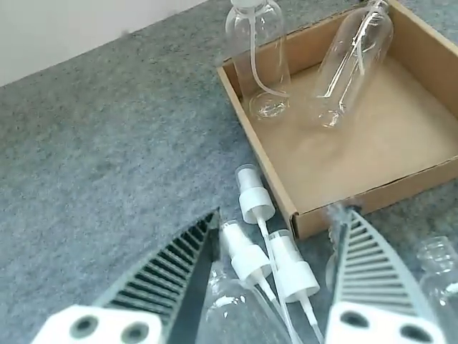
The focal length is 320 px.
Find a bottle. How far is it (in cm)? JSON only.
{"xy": [255, 23], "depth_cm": 21.5}
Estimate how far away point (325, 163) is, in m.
0.245
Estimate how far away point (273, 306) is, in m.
0.203
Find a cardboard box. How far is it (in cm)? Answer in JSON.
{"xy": [398, 152], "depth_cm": 23.5}
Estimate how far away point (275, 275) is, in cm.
19.9
